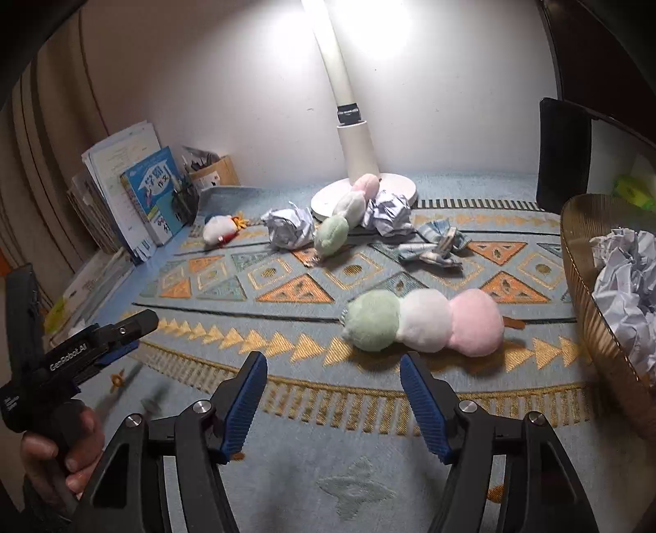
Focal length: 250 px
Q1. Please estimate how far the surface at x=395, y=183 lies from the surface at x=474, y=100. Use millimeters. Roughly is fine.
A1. about 202 mm

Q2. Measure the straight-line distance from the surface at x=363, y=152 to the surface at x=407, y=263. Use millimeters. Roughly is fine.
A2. about 192 mm

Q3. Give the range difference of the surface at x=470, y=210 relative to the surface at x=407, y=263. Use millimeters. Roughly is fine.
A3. about 41 mm

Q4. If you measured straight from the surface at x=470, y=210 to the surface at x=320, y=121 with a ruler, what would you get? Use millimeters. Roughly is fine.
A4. about 279 mm

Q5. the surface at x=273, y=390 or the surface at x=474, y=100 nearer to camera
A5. the surface at x=273, y=390

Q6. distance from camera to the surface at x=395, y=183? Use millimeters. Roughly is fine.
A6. about 334 mm

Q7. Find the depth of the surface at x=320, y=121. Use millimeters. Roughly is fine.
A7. about 357 mm

